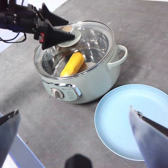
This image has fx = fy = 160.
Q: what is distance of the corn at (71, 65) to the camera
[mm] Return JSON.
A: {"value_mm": 485}
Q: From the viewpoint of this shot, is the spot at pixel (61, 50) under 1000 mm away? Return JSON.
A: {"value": true}
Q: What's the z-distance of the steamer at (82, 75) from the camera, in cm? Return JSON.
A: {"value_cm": 38.1}
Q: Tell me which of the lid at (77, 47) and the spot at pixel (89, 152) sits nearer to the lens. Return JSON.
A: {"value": "spot at pixel (89, 152)"}
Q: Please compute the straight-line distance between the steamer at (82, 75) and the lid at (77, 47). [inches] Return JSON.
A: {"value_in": 7.8}
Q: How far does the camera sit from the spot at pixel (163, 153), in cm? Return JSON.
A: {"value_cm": 9.3}
